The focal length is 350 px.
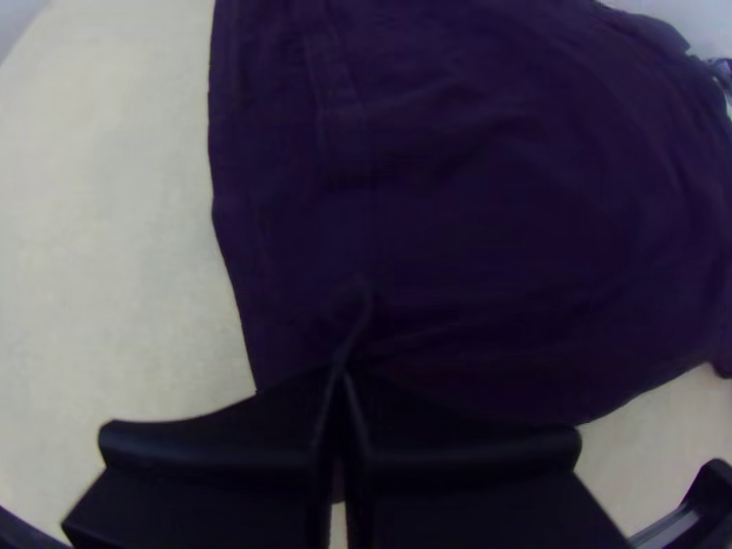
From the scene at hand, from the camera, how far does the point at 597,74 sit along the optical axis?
0.638 feet

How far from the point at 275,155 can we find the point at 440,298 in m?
0.10

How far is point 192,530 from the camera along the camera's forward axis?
29 mm

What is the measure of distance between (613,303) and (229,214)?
19.6cm

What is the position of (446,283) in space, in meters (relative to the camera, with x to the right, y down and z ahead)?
(0.034, 0.004, 0.144)

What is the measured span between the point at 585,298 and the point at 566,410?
0.06 metres

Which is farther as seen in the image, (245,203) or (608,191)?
(608,191)

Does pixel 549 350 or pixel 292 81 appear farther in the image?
pixel 292 81

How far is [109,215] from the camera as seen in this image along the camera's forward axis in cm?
13.9

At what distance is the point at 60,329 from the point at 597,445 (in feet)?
0.91

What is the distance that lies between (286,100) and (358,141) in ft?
0.15

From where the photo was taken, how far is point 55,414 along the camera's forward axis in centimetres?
10.9

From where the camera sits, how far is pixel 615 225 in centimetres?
16.3

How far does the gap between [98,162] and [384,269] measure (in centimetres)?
16.7

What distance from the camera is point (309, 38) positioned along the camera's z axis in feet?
0.57

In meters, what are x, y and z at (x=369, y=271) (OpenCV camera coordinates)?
(0.001, -0.001, 0.142)

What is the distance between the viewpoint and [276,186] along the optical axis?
14.6 centimetres

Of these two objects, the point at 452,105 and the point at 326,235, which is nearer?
the point at 326,235

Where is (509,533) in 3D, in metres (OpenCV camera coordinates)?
(0.018, 0.031, 0.031)

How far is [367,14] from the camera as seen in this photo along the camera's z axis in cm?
18.5

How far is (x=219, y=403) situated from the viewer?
0.12 metres
